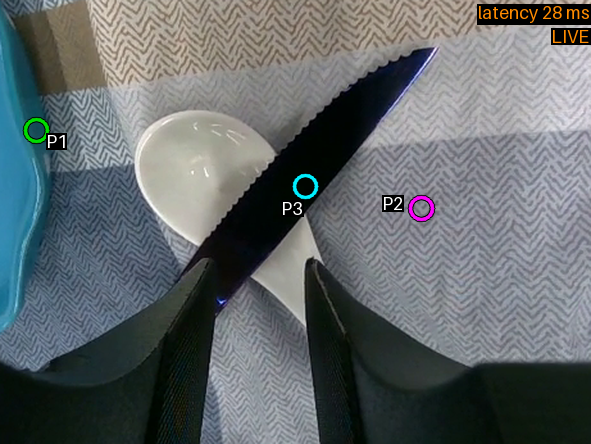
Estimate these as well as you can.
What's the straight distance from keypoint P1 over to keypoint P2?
approximately 126 millimetres
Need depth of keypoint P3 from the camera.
approximately 153 millimetres
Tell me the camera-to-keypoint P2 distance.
approximately 153 millimetres
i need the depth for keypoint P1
approximately 160 millimetres
